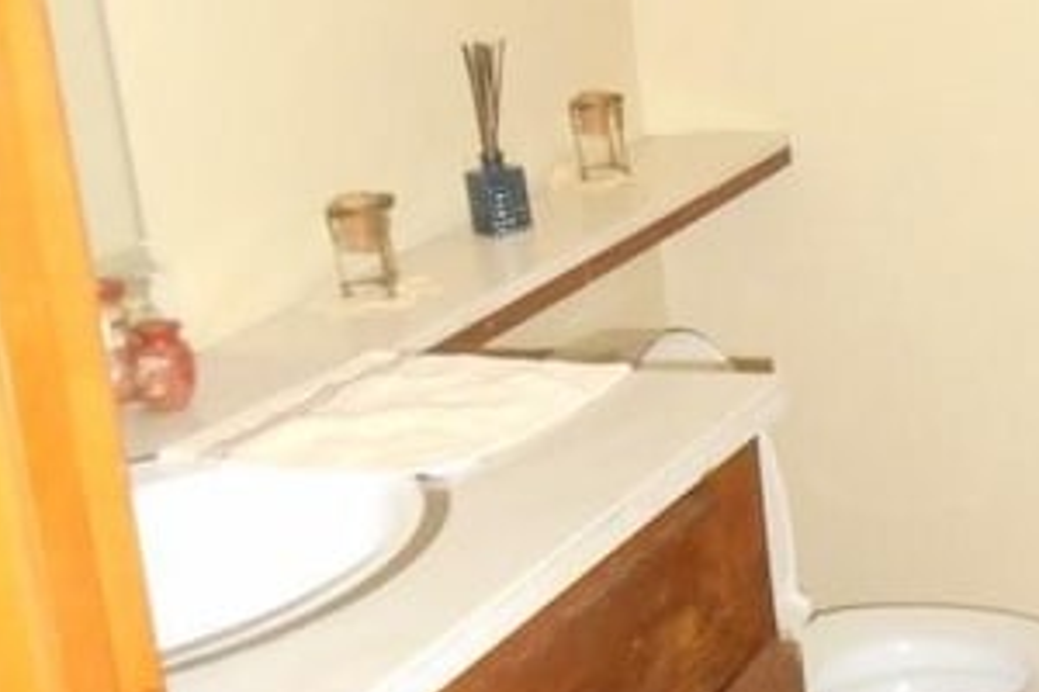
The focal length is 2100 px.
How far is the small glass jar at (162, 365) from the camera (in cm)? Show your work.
Edge pixels: (161, 316), (161, 415)
Real size ≈ 8.3 cm
Size in pixels = 415 - 316 = 99 px
Distance = focal length · real size / size in pixels = 2100 · 8.3 / 99 = 176.1 cm
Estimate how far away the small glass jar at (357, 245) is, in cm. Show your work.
Edge pixels: (357, 191), (366, 298)
Real size ≈ 11.1 cm
Size in pixels = √((366 - 357)² + (298 - 191)²) = 107 px
Distance = focal length · real size / size in pixels = 2100 · 11.1 / 107 = 217.9 cm
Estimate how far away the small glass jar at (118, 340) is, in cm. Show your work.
Edge pixels: (112, 276), (123, 406)
Real size ≈ 11.1 cm
Size in pixels = √((123 - 112)² + (406 - 276)²) = 130 px
Distance = focal length · real size / size in pixels = 2100 · 11.1 / 130 = 179.3 cm
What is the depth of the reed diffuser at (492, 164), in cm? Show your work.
Edge pixels: (475, 40), (503, 238)
Real size ≈ 22.5 cm
Size in pixels = √((503 - 475)² + (238 - 40)²) = 200 px
Distance = focal length · real size / size in pixels = 2100 · 22.5 / 200 = 236.2 cm
